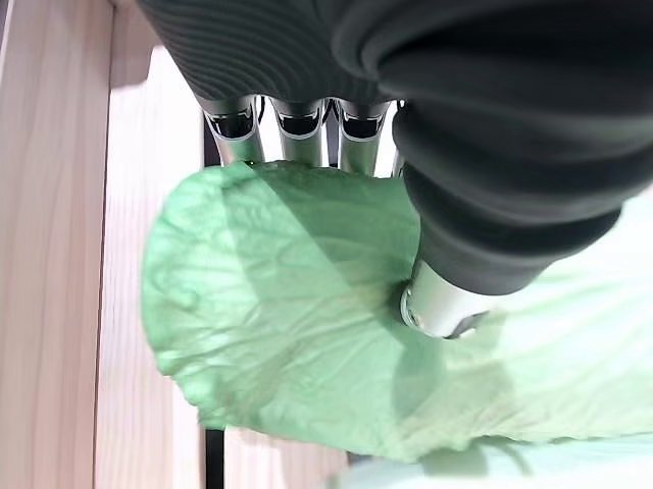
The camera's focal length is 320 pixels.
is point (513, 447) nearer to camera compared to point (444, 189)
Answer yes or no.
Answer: No.
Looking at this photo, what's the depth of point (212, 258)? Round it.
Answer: Approximately 5 in.
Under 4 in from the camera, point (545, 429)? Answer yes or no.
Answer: No.
